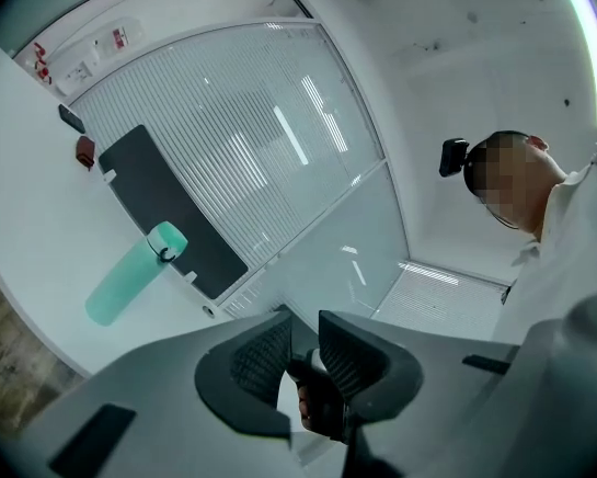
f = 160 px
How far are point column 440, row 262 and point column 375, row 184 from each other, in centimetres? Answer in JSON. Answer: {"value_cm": 126.9}
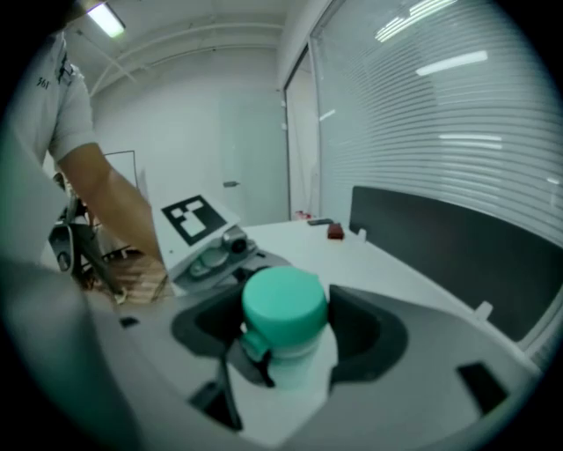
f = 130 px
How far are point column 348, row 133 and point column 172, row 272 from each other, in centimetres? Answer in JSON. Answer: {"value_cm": 85.2}
